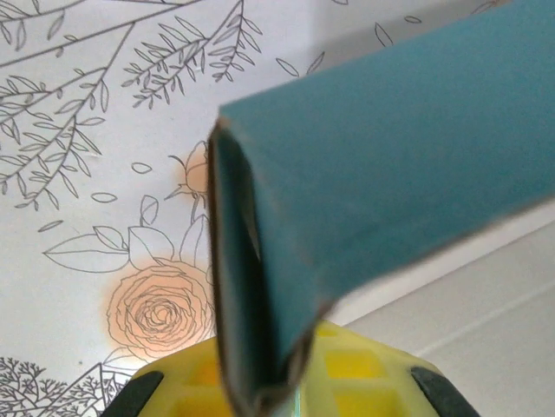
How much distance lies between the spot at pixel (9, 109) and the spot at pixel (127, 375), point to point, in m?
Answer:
0.088 metres
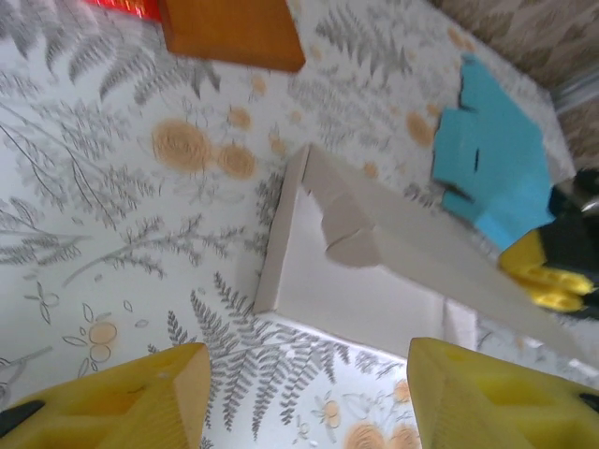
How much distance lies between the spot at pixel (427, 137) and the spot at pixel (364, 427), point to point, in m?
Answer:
0.325 metres
